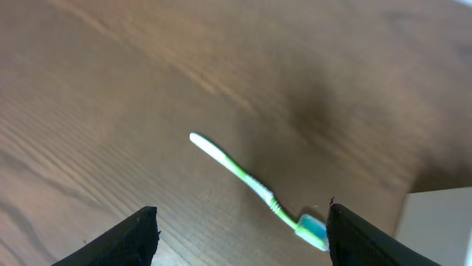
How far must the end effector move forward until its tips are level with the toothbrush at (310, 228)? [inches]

4.4 in or so.

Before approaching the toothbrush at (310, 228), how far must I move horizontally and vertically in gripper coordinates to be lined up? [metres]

Go 0.077 m to the right and 0.128 m down.

